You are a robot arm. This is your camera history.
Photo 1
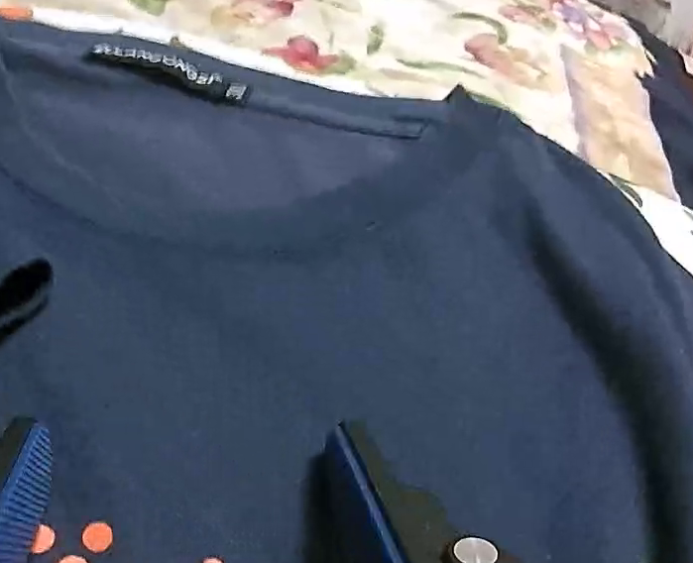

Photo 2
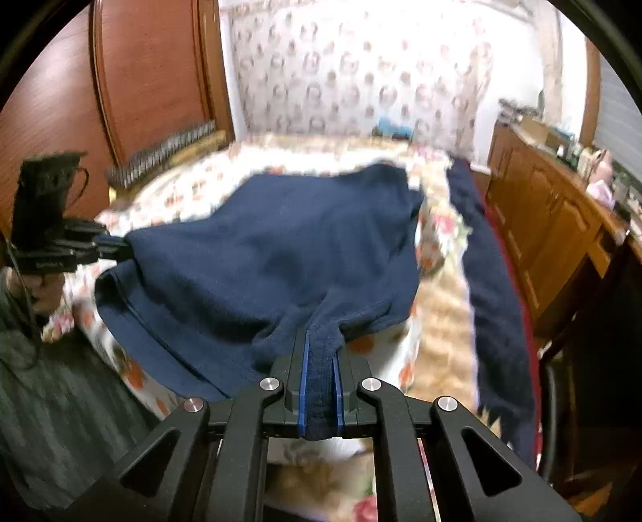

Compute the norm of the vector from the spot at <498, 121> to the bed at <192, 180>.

2254mm

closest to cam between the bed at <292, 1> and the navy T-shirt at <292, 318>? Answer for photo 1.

The navy T-shirt

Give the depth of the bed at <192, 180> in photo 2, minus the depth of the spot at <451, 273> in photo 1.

342mm

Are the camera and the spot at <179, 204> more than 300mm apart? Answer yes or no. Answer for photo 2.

Yes

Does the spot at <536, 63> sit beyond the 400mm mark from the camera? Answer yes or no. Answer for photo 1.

Yes

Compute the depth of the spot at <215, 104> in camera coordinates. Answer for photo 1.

193mm

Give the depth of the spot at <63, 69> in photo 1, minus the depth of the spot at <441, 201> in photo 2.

-677mm

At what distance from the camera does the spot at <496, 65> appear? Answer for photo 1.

851mm

